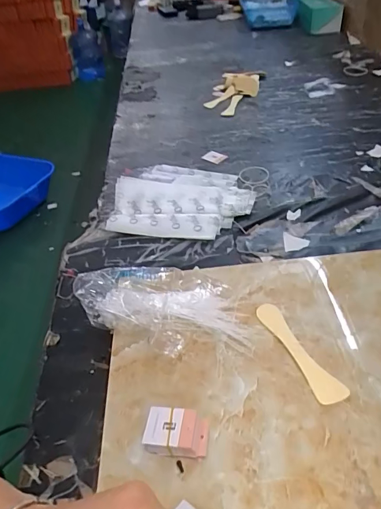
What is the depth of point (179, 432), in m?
0.391
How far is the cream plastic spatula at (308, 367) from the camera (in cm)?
48.1
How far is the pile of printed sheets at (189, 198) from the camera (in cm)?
76.4
